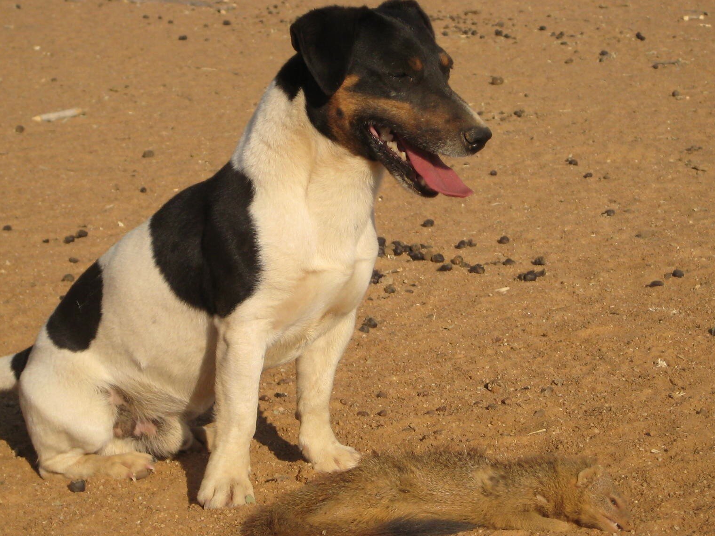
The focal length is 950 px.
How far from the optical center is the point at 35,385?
15.9 ft

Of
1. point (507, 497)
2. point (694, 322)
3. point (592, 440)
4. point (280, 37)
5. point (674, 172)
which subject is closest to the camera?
point (507, 497)

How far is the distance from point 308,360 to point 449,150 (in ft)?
4.37

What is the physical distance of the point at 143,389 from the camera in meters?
4.89

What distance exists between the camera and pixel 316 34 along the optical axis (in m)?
4.06

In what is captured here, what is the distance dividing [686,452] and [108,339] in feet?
9.45

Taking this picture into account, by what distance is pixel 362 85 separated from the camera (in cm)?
417

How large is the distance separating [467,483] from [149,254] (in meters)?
1.91

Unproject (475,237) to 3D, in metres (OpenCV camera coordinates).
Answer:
(1.01, -0.26, 8.02)

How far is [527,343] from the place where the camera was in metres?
6.02

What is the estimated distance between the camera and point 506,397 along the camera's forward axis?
5.31 m

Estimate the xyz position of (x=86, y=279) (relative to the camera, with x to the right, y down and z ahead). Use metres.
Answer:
(-1.44, 0.06, 5.03)

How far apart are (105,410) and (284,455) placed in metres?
0.98

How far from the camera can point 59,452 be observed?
4.94m

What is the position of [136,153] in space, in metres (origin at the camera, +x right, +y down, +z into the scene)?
(-2.38, -1.23, 10.25)

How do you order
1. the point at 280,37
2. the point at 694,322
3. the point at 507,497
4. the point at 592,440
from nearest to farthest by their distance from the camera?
the point at 507,497, the point at 592,440, the point at 694,322, the point at 280,37

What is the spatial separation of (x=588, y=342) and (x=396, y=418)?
1.43 m

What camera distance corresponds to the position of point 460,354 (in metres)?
5.96

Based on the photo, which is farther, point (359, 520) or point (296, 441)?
point (296, 441)

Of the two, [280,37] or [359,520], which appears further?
[280,37]

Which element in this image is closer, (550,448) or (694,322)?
(550,448)

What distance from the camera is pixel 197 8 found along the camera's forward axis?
16638 millimetres

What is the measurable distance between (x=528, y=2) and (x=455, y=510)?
46.6 ft
